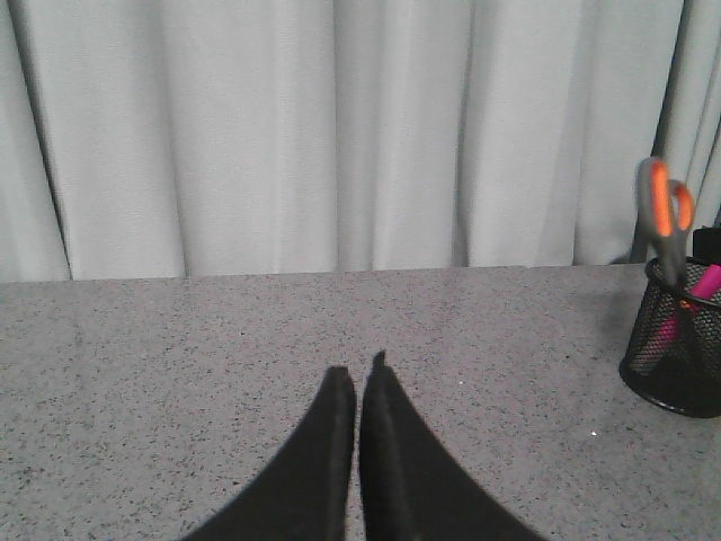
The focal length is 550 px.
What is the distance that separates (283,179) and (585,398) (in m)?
0.327

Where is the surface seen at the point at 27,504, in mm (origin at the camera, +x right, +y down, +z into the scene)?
(-189, 145, 317)

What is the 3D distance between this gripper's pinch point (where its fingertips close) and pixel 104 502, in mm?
277

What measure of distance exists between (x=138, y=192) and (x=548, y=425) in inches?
16.02

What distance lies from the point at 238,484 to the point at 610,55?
545mm

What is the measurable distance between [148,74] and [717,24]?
55.7 cm

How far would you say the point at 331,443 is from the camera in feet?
0.267

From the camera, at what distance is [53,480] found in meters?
0.333

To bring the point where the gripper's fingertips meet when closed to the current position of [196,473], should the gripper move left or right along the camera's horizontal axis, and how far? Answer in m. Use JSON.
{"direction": "left", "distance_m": 0.101}

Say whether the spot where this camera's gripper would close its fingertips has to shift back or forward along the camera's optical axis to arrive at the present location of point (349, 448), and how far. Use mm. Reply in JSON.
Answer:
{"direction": "back", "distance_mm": 33}

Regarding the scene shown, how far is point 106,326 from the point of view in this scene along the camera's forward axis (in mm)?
482

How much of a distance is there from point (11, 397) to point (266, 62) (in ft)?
1.118

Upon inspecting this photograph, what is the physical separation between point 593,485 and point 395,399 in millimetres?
321

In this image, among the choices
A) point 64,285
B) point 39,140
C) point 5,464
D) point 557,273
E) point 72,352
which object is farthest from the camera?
point 557,273

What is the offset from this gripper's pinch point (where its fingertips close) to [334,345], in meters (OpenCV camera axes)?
(-0.023, 0.051, 0.361)

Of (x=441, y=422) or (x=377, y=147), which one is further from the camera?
(x=377, y=147)

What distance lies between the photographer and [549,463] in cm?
37.0

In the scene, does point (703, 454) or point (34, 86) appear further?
point (34, 86)

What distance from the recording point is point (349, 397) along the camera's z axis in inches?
3.79

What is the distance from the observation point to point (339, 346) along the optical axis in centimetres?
47.6

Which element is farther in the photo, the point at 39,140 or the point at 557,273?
the point at 557,273

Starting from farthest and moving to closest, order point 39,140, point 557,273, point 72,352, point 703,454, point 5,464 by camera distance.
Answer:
1. point 557,273
2. point 39,140
3. point 72,352
4. point 703,454
5. point 5,464

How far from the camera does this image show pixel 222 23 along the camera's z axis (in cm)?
50.3

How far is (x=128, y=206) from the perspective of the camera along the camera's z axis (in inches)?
20.80

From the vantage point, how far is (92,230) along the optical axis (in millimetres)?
532

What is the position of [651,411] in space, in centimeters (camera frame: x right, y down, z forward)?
(21.9, 12.4, 42.3)

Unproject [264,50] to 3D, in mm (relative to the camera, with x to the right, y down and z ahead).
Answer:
(-89, -181, 511)
